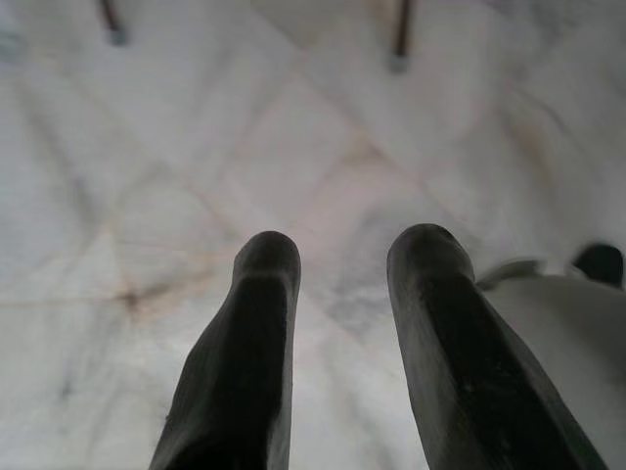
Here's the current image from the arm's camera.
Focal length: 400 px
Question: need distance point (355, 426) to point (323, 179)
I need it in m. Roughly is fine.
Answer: 0.37 meters

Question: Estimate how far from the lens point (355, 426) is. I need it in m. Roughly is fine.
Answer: 0.59 meters

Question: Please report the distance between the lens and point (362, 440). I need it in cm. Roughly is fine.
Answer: 59 centimeters

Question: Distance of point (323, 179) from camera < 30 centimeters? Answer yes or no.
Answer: no

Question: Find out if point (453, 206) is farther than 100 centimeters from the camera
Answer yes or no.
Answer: no

